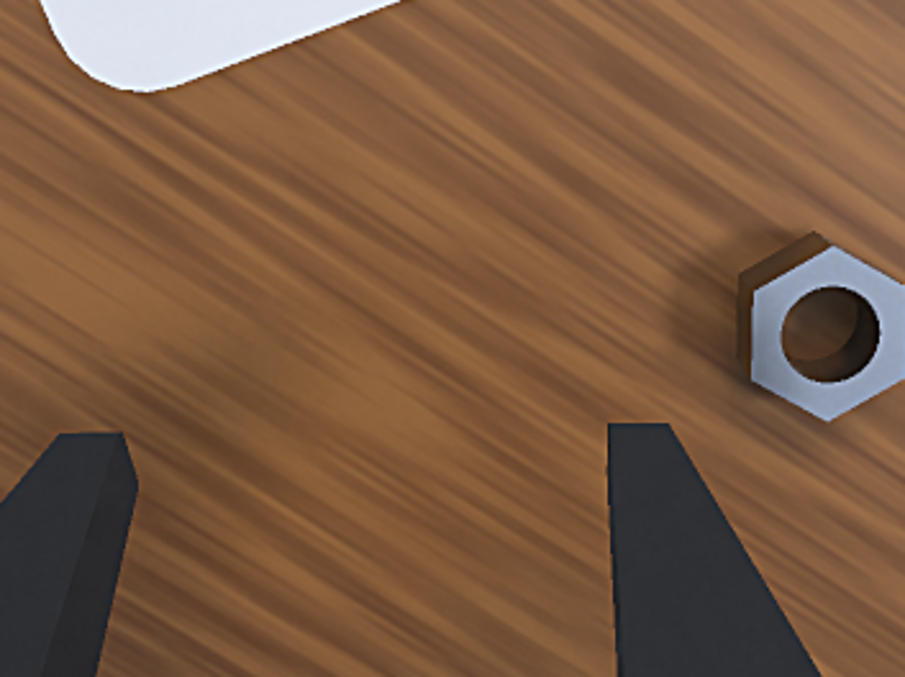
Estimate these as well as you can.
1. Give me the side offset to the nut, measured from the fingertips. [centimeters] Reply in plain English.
The off-center distance of the nut from the gripper centerline is 5.6cm right.
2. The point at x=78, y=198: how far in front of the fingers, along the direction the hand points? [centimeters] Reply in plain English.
Along the tool axis, the point at x=78, y=198 sits beyond the tool tip by 4.3cm.
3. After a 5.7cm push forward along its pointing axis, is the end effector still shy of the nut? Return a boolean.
false
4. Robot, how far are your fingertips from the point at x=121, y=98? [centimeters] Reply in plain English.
The separation between the fingertips and the point at x=121, y=98 measures 6.1cm.
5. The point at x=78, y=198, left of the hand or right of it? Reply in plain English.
In the photo, the point at x=78, y=198 is found to the left of the gripper.
